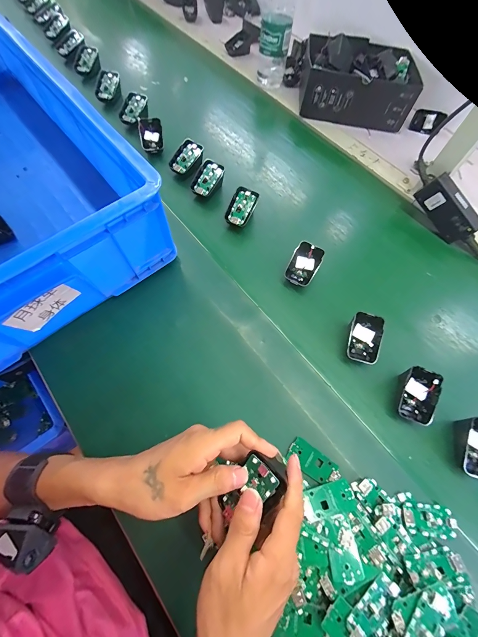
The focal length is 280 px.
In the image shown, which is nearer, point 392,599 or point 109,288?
point 392,599

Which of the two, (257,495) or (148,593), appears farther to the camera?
(148,593)

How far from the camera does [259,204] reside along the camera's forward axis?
1.728 ft

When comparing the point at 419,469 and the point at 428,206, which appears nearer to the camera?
the point at 419,469

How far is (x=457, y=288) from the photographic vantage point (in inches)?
21.55

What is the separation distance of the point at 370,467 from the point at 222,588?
223mm

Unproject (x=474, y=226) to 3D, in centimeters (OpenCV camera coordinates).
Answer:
(40.6, -15.9, 47.6)

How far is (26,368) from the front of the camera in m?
0.514

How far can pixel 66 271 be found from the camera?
12.02 inches

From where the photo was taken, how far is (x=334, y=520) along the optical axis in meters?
0.306

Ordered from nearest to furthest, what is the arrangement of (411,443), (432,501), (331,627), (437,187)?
(331,627) → (432,501) → (411,443) → (437,187)

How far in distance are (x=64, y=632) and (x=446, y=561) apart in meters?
0.412

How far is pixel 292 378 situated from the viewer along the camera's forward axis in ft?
1.237

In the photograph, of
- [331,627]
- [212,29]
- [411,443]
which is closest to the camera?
[331,627]

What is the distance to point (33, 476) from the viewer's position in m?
0.259

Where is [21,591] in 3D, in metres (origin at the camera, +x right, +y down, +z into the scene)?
(-0.242, 0.305, 0.308)

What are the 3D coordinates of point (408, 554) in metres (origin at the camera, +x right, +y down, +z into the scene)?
(0.182, 0.254, 0.297)

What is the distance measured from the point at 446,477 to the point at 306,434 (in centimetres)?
18.8

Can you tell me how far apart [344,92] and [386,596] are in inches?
32.97

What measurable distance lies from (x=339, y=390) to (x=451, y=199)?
391 mm

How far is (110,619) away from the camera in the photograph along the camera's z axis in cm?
31.0

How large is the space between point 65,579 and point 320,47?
1.035 metres

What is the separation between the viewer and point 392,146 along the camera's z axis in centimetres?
63.7
